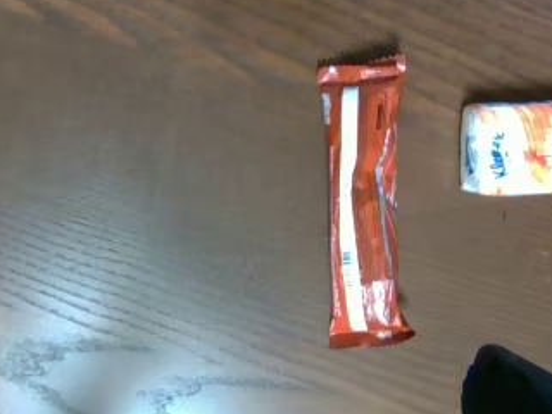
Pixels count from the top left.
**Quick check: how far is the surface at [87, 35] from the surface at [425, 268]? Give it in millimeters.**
roughly 263 mm

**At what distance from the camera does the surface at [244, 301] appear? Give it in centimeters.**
roughly 36.8 cm

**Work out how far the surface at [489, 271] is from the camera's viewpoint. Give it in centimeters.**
roughly 39.2 cm

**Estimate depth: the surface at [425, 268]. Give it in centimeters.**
roughly 38.5 cm

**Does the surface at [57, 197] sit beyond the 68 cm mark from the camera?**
no

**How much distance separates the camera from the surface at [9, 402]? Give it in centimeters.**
roughly 35.1 cm

